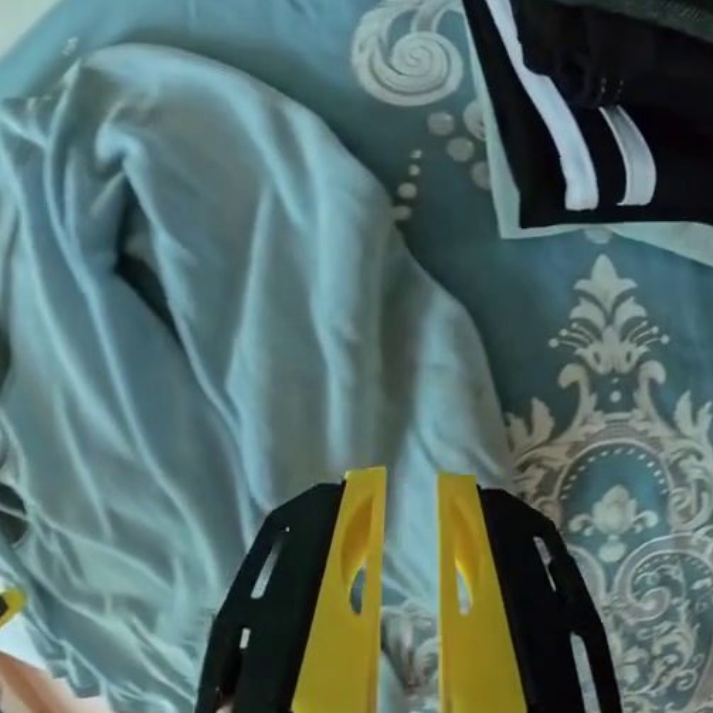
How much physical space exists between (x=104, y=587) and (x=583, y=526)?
22.66 inches

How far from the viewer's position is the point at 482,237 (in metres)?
0.26

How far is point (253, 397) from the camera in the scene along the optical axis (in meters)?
0.28

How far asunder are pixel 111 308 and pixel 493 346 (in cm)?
30.0

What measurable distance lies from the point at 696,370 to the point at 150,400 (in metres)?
0.42

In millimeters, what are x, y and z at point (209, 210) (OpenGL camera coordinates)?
(-113, 117, -301)

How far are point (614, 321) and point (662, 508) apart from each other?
153mm

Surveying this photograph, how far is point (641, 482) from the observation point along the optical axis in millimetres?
240

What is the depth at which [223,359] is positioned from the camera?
299 millimetres

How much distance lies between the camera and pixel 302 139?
0.26 meters

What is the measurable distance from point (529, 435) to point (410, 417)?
3.47 inches

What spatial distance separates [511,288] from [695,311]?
0.457 ft

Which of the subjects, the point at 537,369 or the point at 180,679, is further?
the point at 180,679

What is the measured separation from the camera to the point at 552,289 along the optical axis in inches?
9.97

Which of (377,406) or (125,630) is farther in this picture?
(125,630)

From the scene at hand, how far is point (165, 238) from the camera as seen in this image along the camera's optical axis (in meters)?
0.30

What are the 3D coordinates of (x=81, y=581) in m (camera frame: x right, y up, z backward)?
(-0.411, -0.278, -0.440)

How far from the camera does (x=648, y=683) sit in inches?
9.27

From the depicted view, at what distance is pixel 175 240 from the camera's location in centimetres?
29.7

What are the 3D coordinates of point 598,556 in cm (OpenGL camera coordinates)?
(19.6, -15.0, -25.1)
